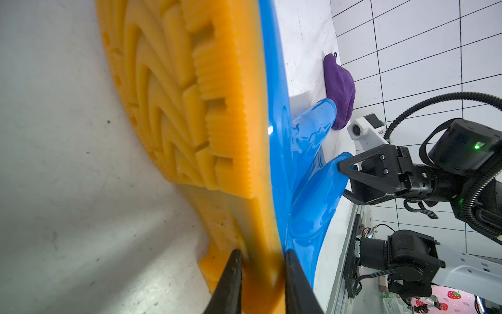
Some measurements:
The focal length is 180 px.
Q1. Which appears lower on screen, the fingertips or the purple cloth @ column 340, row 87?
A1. The fingertips are lower in the picture.

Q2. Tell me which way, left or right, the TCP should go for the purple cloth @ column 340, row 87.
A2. In this image, the purple cloth @ column 340, row 87 sits on the gripper's right.

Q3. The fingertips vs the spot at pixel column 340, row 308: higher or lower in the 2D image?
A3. In the 2D image, the fingertips appear higher than the spot at pixel column 340, row 308.

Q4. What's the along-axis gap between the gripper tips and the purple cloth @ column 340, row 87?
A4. In the gripper's forward direction, the gap from the tips to the purple cloth @ column 340, row 87 measures 33.8 cm.

